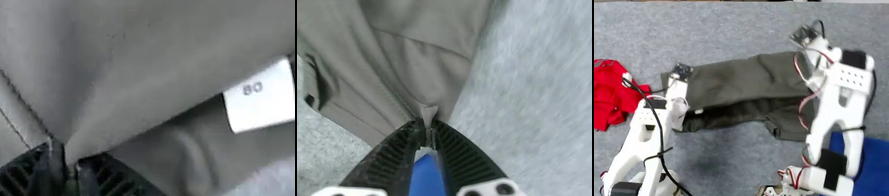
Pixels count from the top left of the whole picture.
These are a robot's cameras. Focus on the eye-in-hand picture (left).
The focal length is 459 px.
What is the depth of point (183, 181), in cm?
14.8
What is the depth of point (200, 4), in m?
0.145
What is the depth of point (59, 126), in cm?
14.9
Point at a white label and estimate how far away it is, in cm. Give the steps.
Pixel: (261, 94)
Edges: (225, 103), (294, 88)
Apparent span = sqrt((294 - 225)**2 + (103 - 88)**2) = 71 px
Actual span ~ 2.1 cm
Distance from the camera = focal length * actual span / apparent span = 459 * 2.1 / 71 = 13.6 cm
